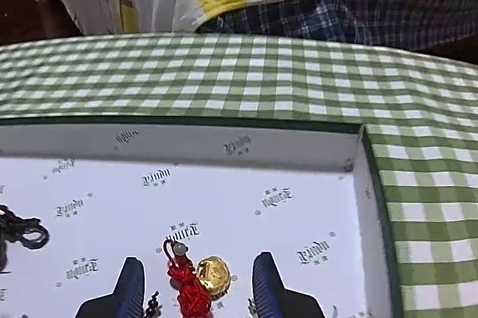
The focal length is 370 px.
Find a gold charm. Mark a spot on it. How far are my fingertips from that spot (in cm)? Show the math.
Where the fingertips would meet: at (201, 277), depth ~ 12.9 cm
Gold charm: at (212, 271), depth ~ 17.5 cm
Forward = object depth - fingertip depth = 17.5 - 12.9 = 4.6 cm
Right of the fingertips ~ 0.5 cm
Down from the fingertips ~ 1.0 cm
Distance = sqrt(forward**2 + right**2 + down**2) = sqrt(4.6**2 + 0.5**2 + 1.0**2) = 4.7 cm
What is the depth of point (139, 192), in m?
0.226
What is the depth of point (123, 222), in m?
0.211
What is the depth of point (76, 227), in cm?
21.1
